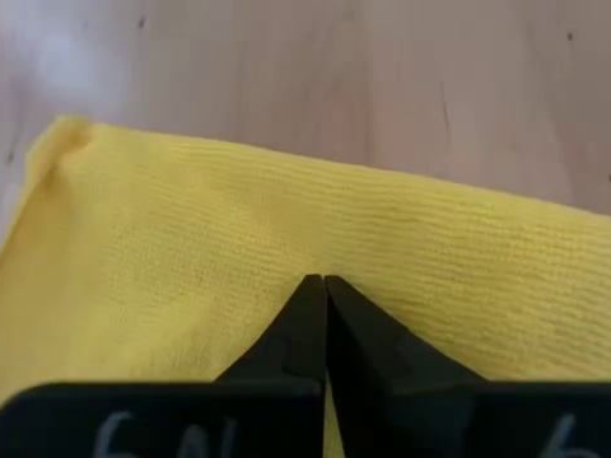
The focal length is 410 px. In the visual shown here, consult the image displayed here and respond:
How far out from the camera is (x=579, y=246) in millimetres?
96

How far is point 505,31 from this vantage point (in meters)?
0.126

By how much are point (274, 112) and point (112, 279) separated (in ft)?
0.242

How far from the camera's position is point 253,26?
152mm

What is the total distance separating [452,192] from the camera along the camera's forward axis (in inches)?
4.13

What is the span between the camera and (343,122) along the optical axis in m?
0.129

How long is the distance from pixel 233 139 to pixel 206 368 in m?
0.073

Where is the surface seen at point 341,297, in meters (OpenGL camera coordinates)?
(0.008, -0.015, -0.090)

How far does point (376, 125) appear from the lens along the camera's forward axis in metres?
0.126

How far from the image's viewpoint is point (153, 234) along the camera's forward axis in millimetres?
125

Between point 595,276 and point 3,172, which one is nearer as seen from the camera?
point 595,276

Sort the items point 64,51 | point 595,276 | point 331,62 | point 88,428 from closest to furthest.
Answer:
point 88,428, point 595,276, point 331,62, point 64,51

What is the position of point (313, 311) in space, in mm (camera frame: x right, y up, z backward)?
(2, -16, -82)

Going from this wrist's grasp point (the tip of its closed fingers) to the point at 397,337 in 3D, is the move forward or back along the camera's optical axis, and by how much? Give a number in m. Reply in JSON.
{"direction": "back", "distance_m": 0.039}

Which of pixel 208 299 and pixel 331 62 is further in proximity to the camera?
pixel 331 62

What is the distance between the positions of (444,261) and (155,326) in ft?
0.264

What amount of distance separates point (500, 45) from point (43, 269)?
0.528 ft

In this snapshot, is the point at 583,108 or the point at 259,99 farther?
the point at 259,99

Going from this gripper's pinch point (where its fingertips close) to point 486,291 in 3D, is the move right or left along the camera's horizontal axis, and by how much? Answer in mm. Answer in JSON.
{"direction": "right", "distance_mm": 35}

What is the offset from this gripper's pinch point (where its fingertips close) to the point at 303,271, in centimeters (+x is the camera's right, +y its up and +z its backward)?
(-0.8, 0.7, -0.2)

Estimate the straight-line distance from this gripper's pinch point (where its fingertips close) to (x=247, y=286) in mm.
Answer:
24

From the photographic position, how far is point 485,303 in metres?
0.098

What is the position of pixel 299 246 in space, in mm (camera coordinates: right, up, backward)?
(-2, -5, -114)

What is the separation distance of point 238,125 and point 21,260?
3.45 inches

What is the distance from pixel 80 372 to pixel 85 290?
24 mm

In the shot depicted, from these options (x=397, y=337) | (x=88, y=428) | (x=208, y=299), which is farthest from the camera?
(x=208, y=299)

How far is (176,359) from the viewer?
11.1 cm
